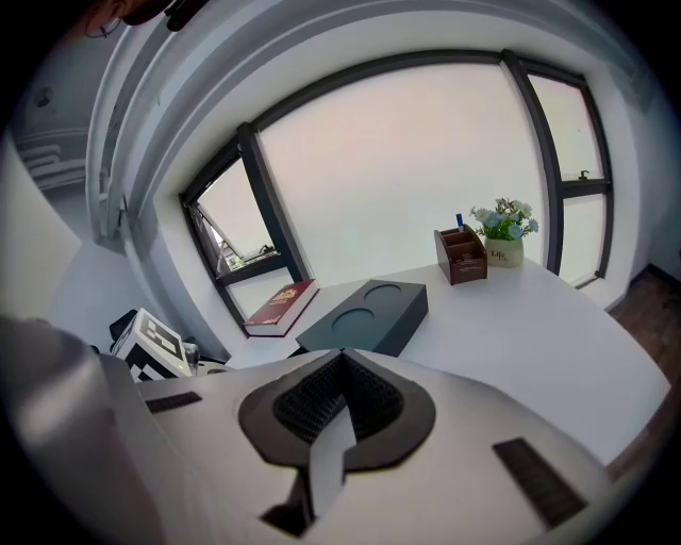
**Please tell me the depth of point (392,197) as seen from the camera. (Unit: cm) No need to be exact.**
About 76 cm.

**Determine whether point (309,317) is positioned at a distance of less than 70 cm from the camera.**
Yes.

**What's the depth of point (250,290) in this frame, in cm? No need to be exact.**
I'd say 126 cm.

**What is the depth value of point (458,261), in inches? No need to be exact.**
It's roughly 14 in from the lens.

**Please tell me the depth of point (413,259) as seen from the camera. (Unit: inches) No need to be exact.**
Looks like 33 in.

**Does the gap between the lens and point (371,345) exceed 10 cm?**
Yes.

